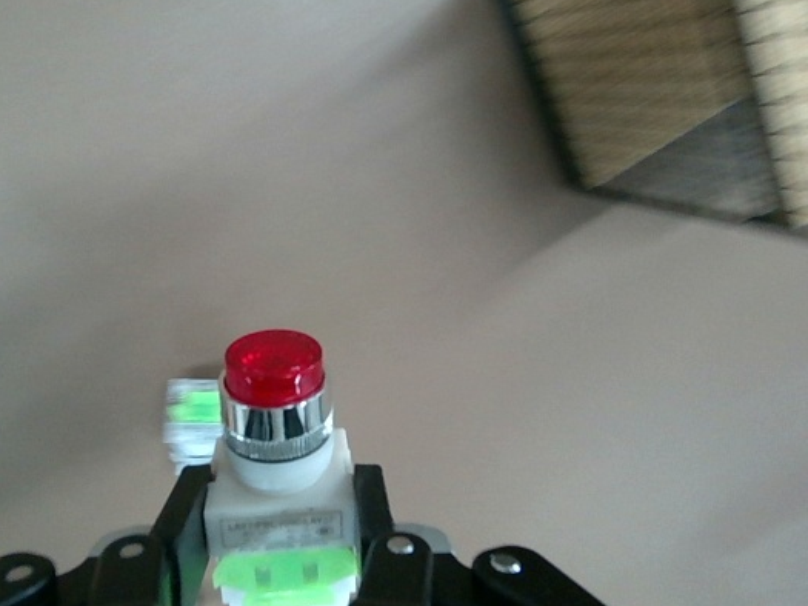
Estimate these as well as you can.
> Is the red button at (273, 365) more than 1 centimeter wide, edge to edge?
yep
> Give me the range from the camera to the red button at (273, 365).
From where the picture was taken, the red button at (273, 365) is about 13.5 centimeters away.
